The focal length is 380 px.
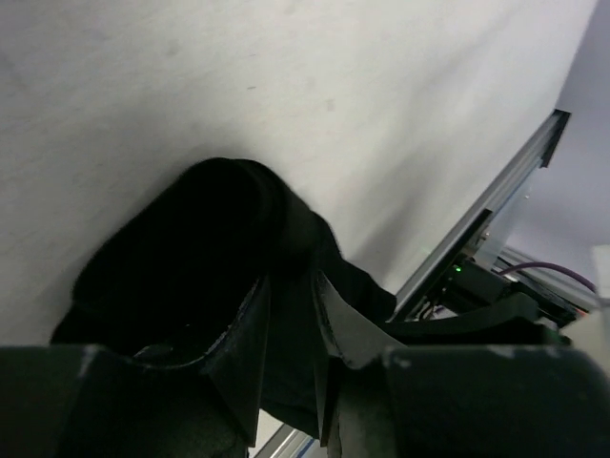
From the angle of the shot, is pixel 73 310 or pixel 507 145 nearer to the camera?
pixel 73 310

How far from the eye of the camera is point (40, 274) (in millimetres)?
97

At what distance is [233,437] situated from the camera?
0.241 feet

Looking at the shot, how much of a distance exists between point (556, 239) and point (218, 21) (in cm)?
73.4

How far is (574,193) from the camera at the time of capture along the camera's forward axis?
589 mm

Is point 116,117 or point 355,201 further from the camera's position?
point 355,201

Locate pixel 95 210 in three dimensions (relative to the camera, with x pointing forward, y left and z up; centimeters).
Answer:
(10.0, 5.6, 0.6)

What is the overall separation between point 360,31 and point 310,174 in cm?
5.9

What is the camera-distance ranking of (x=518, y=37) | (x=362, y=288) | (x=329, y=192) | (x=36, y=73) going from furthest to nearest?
(x=518, y=37), (x=362, y=288), (x=329, y=192), (x=36, y=73)

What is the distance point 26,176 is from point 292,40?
0.09 m

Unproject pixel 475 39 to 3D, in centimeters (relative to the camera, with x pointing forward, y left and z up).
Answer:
(21.7, -10.1, 11.3)

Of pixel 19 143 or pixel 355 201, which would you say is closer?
pixel 19 143

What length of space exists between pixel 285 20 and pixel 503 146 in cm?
33.7

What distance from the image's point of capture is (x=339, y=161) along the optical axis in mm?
175

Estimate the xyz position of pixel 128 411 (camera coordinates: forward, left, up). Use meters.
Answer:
(0.037, 0.018, -0.018)

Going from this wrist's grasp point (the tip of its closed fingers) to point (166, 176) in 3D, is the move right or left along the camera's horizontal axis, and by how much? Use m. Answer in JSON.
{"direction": "left", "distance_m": 0.036}

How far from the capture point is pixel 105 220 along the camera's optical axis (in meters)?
0.10

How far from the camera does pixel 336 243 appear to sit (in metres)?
0.19

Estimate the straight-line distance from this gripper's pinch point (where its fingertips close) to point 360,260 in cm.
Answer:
10.5

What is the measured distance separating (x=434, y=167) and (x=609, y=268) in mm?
128

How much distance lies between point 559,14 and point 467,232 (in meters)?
0.21

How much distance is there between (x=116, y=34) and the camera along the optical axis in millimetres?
85

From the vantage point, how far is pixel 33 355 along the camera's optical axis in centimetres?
3.3

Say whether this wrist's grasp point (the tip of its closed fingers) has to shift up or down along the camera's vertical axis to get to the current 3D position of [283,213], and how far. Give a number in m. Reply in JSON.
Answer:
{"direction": "up", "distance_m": 0.024}

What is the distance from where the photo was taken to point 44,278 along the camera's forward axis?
0.323 feet

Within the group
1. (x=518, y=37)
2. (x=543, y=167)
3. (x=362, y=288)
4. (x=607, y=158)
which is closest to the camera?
(x=362, y=288)

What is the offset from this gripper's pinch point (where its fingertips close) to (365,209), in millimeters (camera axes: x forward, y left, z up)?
(67, -41, 31)
